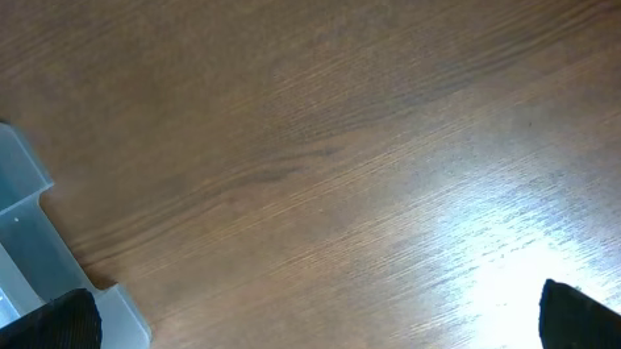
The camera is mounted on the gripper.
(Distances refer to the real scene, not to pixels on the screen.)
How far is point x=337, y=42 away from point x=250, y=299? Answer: 23.9cm
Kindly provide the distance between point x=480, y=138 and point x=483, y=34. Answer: 8.8cm
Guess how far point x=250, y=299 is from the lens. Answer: 39.1cm
